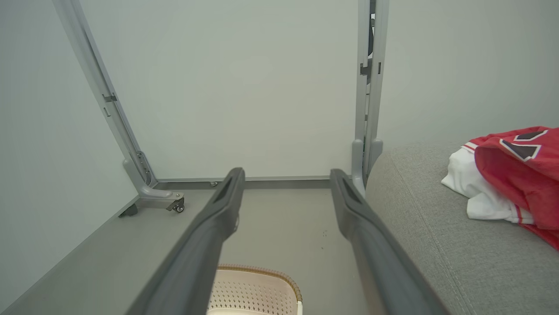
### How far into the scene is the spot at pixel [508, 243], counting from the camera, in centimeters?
Approximately 23.3 centimeters

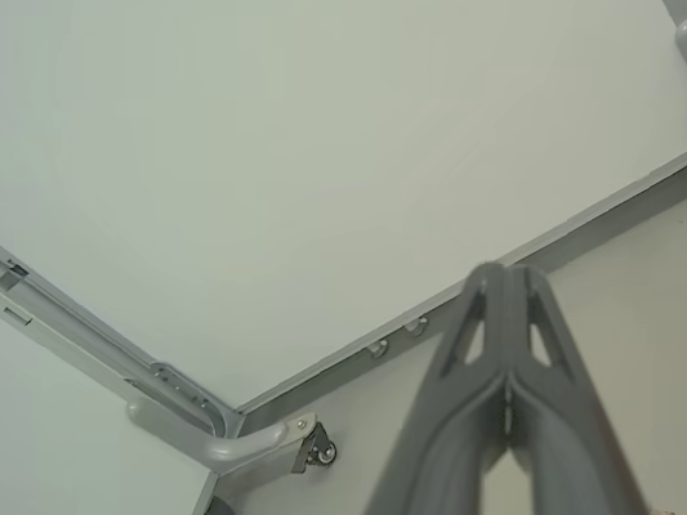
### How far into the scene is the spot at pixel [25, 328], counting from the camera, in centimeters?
Approximately 96.9 centimeters

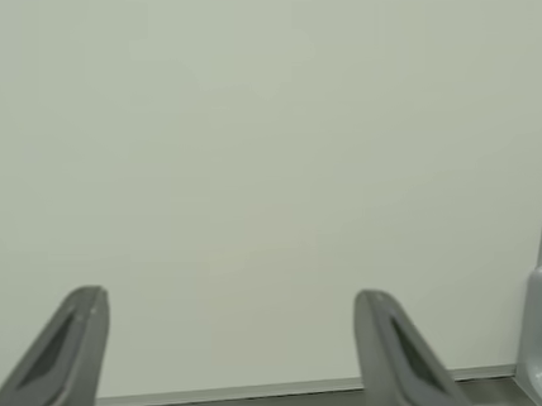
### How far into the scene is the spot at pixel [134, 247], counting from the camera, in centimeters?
Approximately 79.0 centimeters

